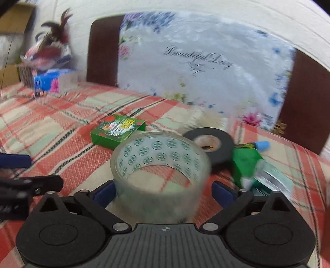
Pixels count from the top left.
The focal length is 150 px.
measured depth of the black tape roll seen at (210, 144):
18 centimetres
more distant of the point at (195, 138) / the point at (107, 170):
The point at (195, 138)
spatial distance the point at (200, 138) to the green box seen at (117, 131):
11 centimetres
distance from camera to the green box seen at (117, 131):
19 centimetres
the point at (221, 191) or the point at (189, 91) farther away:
The point at (189, 91)
